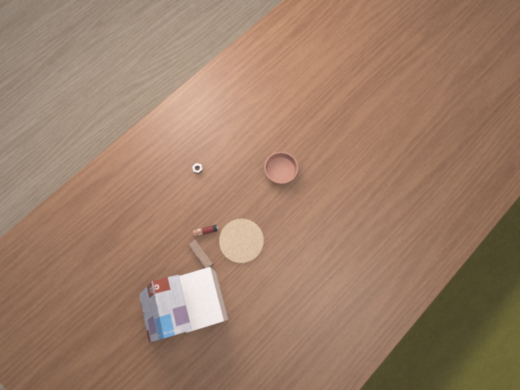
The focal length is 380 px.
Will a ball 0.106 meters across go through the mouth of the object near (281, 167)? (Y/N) N.
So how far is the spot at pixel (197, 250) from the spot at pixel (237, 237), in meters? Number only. 0.085
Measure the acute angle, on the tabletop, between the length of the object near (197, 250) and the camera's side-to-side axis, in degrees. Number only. 52
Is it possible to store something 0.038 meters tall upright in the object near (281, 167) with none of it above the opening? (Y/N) N.
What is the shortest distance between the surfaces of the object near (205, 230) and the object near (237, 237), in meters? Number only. 0.007
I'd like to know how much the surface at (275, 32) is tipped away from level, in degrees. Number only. 0
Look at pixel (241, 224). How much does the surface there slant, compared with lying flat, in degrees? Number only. 0
